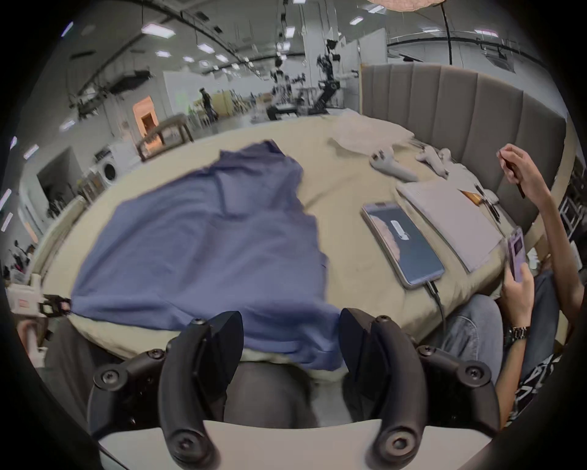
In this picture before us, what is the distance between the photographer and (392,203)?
26.7 centimetres

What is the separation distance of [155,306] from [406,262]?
32.2 cm

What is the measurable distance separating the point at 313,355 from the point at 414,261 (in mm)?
162

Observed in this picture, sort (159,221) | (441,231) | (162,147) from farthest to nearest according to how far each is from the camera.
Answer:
(162,147), (159,221), (441,231)

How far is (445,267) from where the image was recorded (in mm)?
171

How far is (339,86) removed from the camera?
1.91 meters

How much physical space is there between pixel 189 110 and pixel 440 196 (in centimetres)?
804.8

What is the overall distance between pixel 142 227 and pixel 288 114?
3626 mm

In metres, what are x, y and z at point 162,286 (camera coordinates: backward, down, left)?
(-0.191, 0.071, 0.184)

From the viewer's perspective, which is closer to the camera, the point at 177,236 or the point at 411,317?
the point at 411,317

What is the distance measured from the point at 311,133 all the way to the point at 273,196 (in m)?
0.45

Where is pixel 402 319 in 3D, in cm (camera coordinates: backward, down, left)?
(-14.6, 8.9, -11.4)

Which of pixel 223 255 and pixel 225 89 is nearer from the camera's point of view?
pixel 223 255

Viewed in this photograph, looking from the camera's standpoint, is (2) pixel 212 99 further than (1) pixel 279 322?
Yes

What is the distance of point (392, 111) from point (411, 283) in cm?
87.5

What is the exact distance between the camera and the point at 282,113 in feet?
10.64

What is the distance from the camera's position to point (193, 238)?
0.26 meters

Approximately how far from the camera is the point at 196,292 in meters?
0.18

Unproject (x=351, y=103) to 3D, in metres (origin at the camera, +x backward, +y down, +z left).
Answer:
(-2.962, -2.896, -1.262)

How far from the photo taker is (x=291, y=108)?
3176 mm

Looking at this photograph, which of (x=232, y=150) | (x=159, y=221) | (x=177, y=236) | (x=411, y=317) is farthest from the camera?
(x=232, y=150)

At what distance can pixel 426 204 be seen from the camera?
25.2 centimetres

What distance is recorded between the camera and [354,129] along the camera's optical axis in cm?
42.9
